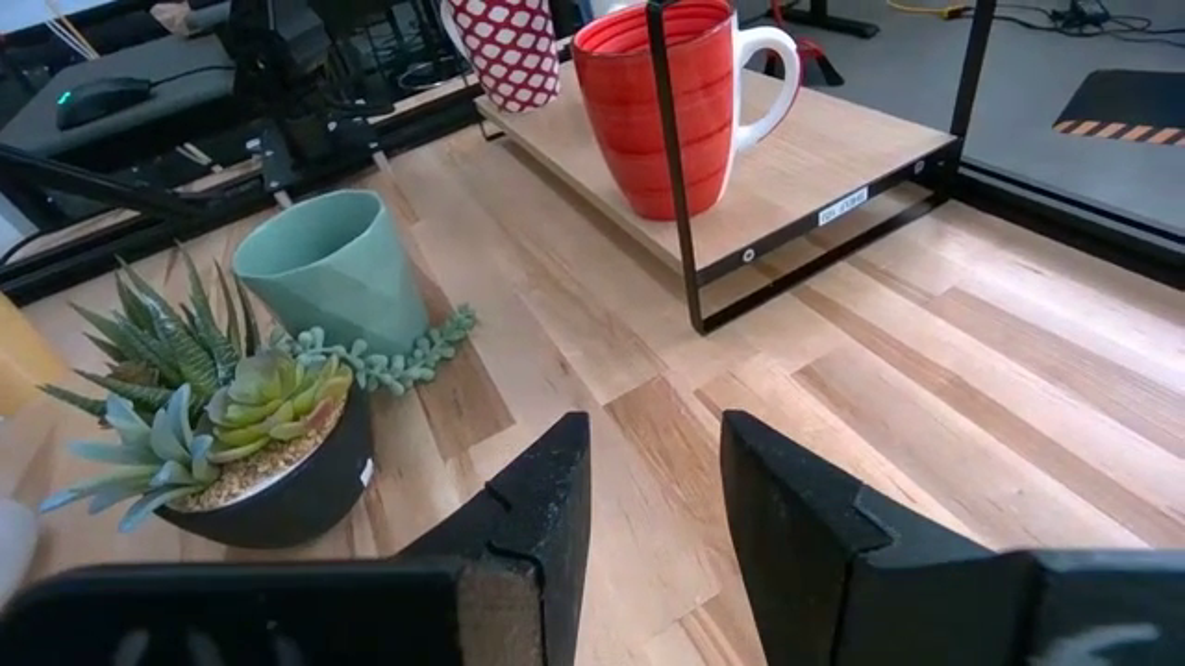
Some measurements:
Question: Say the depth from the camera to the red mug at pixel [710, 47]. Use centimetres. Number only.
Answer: 28.8

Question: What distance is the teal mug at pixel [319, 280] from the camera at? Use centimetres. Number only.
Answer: 31.3

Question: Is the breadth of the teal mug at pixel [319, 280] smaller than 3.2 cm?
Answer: no

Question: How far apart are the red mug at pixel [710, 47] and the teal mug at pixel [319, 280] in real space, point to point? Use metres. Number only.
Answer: 0.230

